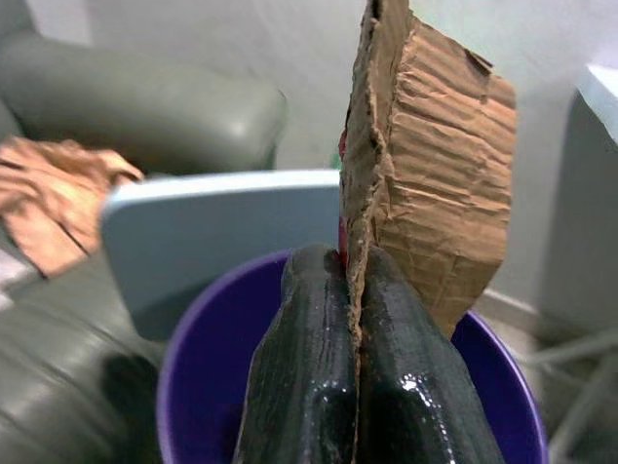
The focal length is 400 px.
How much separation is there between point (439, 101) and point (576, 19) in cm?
93.2

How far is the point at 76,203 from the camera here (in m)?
0.631

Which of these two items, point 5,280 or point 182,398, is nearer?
point 182,398

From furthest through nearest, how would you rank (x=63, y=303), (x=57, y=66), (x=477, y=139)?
(x=57, y=66) → (x=63, y=303) → (x=477, y=139)

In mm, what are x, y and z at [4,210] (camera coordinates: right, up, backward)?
(-460, 33, -593)

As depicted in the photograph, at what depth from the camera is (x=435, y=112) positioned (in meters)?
0.130

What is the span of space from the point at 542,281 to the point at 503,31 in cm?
67.4

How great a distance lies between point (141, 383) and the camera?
17.73 inches

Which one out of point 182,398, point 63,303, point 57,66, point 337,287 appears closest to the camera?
point 337,287

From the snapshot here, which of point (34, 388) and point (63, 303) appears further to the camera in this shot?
point (63, 303)

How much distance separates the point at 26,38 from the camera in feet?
2.903

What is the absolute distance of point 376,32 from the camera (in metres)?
0.080

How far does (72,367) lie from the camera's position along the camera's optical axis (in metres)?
0.421

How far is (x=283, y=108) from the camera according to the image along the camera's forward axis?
788 mm

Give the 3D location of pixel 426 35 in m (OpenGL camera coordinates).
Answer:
(0.040, 0.066, -0.132)

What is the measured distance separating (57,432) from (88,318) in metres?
0.124

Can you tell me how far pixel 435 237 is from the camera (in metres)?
0.128

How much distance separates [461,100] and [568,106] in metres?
0.943

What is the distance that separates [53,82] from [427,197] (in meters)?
0.962

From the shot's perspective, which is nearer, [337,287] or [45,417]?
[337,287]

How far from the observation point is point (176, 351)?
28.5cm

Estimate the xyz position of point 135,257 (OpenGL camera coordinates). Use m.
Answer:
(-0.169, -0.025, -0.383)

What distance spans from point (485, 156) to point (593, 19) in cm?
93.4
